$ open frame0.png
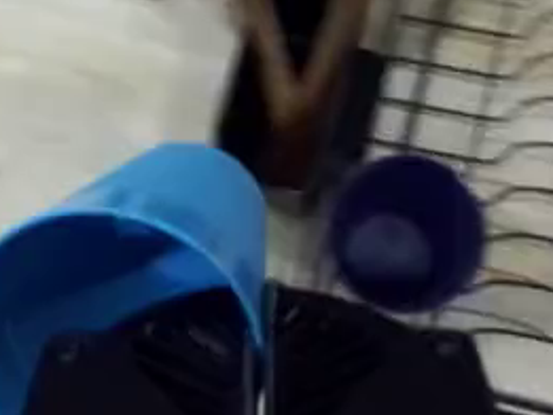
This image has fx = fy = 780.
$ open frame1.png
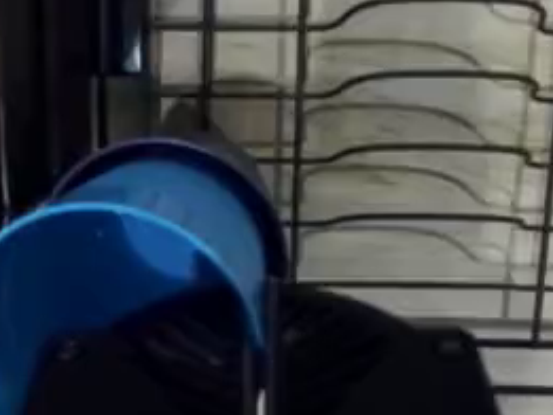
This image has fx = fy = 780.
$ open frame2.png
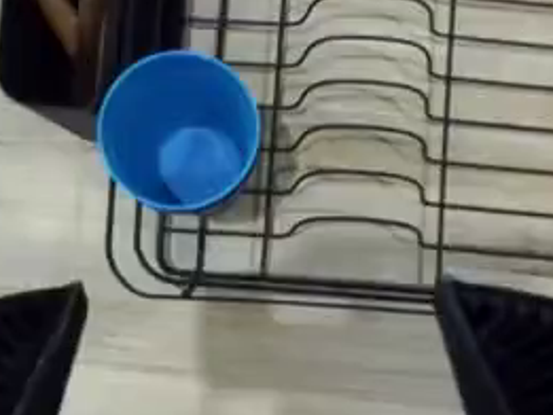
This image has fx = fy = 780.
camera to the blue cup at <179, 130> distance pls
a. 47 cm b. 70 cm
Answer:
a
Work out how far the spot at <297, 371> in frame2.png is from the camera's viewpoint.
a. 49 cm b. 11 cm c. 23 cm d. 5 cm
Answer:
a
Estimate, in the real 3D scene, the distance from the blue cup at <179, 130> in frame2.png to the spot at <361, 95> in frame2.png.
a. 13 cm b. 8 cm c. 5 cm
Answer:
a
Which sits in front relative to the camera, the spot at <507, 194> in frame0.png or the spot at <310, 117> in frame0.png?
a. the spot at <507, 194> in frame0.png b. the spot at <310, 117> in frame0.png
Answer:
b
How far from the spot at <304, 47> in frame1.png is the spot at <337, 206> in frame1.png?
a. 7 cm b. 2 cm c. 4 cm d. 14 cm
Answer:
a
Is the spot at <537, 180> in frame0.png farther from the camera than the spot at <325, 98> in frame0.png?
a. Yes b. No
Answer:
a
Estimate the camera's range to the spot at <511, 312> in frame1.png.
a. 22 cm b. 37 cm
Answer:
b
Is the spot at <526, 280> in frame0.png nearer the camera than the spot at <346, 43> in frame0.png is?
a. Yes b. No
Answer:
b
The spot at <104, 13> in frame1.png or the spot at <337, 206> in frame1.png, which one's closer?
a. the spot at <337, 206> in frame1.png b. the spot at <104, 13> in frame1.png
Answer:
b
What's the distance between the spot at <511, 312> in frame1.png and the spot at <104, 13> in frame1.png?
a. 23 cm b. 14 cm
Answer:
a
